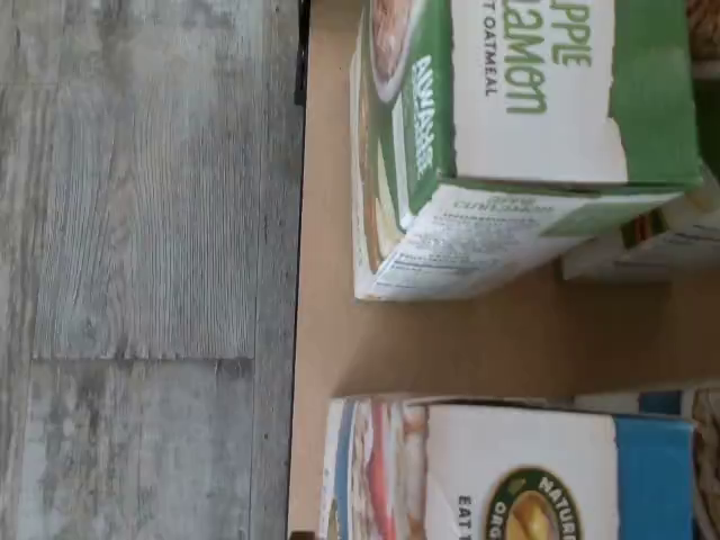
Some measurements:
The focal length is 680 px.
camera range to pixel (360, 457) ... 212 mm
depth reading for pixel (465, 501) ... 141 mm
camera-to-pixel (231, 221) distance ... 435 mm
